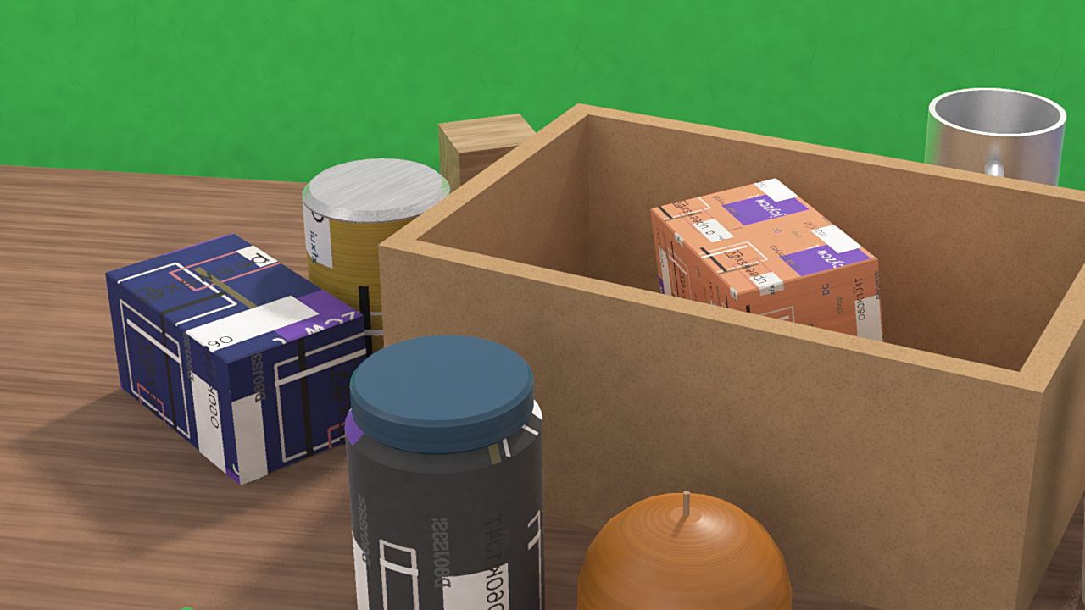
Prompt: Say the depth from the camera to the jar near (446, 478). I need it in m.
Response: The camera is 0.674 metres from the jar near (446, 478).

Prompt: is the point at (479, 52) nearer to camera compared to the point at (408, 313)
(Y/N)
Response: N

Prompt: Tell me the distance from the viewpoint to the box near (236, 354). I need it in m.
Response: It's roughly 0.837 metres from the lens.

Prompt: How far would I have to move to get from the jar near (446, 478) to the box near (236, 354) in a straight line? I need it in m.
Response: It's about 0.198 metres.

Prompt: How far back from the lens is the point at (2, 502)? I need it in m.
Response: 0.852 metres, roughly.

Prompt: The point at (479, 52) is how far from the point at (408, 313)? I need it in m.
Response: Roughly 0.585 metres in a straight line.

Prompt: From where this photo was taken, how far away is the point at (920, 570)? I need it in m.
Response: Maybe 0.752 metres.

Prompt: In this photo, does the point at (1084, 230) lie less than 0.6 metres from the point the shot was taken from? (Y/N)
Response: N

